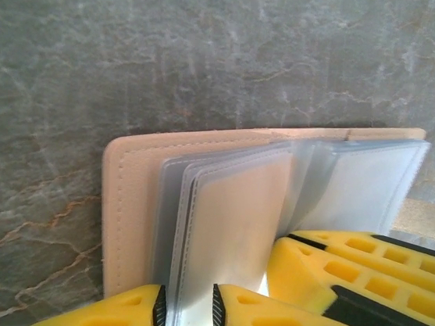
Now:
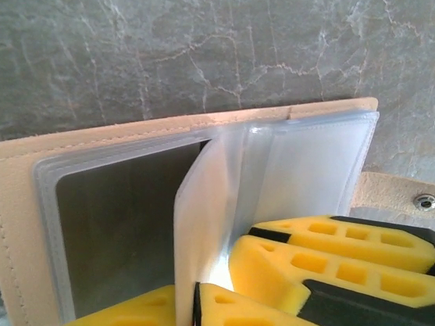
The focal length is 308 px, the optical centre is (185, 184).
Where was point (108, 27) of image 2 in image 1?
[225, 50]
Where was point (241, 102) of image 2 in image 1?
[310, 122]
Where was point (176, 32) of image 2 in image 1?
[273, 58]
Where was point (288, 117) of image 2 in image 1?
[346, 139]
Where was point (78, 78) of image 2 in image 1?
[195, 91]
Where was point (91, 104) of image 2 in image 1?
[200, 113]
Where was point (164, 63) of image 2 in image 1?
[259, 84]
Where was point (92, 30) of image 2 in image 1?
[213, 51]
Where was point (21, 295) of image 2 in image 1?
[118, 278]
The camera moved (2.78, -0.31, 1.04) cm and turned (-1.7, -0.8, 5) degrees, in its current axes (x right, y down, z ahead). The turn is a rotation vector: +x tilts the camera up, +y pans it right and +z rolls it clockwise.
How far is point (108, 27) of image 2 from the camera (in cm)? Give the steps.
Same point in image 1: (225, 50)
Lens distortion: small
Corrected for the turn = (225, 50) rotated by (1.7, 0.8, -5) degrees = (218, 36)
Shift in x = 218 - 108 = 110 px
Pixels from centre = 218 - 185 = 33 px
Depth = (focal length * move right - pixels from centre * move ahead) / shift = (308 * 2.78 - 33 * 1.04) / 110 = (856.24 - 34.32) / 110 = 821.92 / 110 = 7.5 cm
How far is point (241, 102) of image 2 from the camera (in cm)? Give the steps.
Same point in image 1: (310, 122)
Lens distortion: small
Corrected for the turn = (310, 122) rotated by (1.7, 0.8, -5) degrees = (310, 101)
Shift in x = 310 - 241 = 69 px
Pixels from centre = 310 - 185 = 125 px
Depth = (focal length * move right - pixels from centre * move ahead) / shift = (308 * 2.78 - 125 * 1.04) / 69 = (856.24 - 130) / 69 = 726.24 / 69 = 10.5 cm
